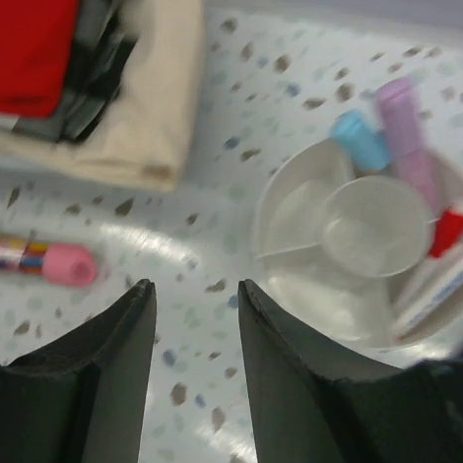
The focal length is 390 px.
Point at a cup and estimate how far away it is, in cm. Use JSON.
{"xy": [375, 228], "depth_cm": 25.4}
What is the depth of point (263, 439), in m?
0.092
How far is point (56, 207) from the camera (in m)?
0.421
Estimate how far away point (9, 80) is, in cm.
26.2
